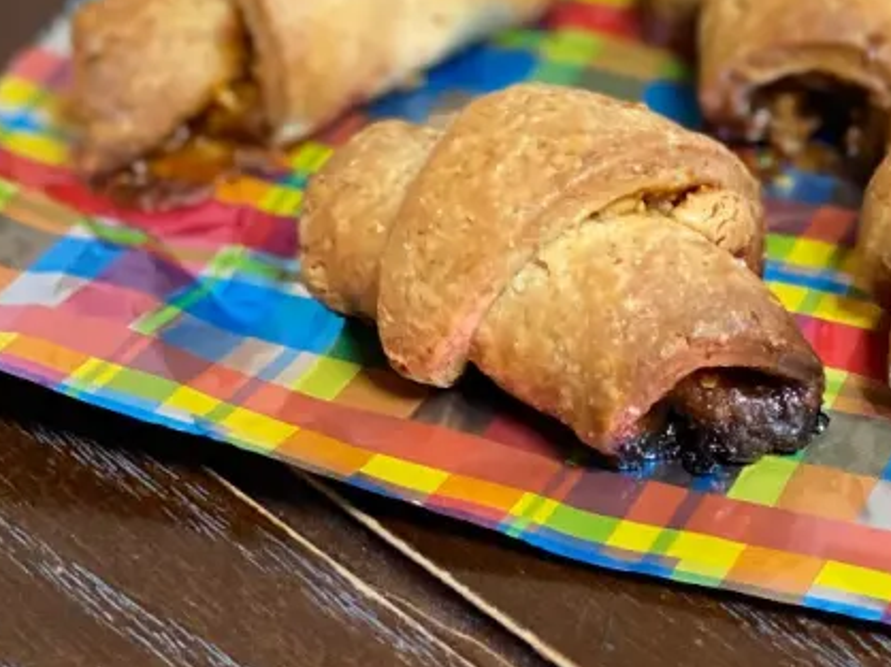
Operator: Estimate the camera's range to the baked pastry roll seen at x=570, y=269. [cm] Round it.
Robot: about 55 centimetres
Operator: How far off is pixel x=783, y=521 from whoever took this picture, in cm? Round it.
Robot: about 54 centimetres
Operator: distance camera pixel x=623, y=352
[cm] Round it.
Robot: about 54 centimetres
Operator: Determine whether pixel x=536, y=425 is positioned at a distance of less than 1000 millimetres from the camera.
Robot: yes
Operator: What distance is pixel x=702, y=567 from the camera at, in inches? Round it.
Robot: about 21 inches
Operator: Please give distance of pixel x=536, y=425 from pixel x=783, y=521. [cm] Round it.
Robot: about 4 centimetres
